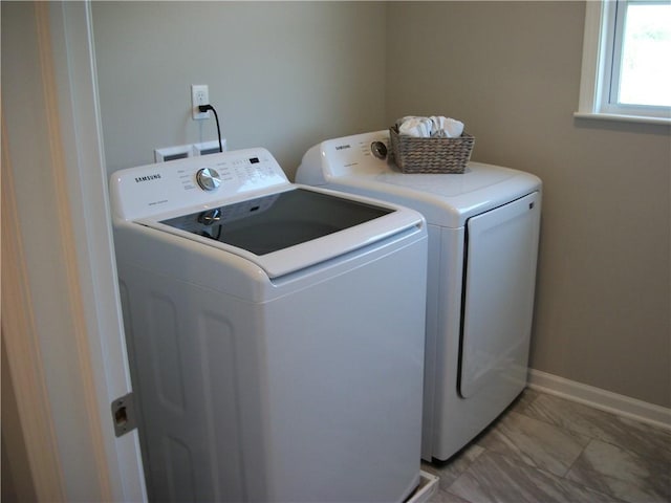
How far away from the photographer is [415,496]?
2.08 meters

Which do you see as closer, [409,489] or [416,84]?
[409,489]

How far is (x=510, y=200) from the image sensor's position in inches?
86.2

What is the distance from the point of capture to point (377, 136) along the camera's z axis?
2.52 m

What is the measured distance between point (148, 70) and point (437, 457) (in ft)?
5.12

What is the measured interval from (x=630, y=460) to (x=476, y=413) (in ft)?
1.79

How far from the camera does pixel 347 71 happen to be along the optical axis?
2680mm

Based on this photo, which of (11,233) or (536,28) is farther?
(536,28)

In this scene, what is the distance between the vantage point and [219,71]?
7.20 feet

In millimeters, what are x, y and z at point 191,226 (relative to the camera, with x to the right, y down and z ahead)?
(-374, -64, 1724)

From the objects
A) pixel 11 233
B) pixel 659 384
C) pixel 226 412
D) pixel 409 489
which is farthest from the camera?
pixel 659 384

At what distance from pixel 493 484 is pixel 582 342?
2.40 ft

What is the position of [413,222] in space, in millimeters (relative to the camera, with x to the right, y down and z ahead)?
(212, -78, 1806)

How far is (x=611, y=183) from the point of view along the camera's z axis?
7.83 ft

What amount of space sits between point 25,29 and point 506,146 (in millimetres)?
2146

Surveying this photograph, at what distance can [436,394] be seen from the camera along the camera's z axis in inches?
85.7

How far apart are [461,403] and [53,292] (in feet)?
5.62

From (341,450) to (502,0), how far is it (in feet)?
5.70

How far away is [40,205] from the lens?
2.48 feet

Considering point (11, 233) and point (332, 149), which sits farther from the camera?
point (332, 149)

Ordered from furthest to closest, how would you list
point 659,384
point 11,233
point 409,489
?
point 659,384 → point 409,489 → point 11,233

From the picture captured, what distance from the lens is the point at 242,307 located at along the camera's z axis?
4.70ft

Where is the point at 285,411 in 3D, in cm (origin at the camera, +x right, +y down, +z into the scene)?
(-11, 37, 153)
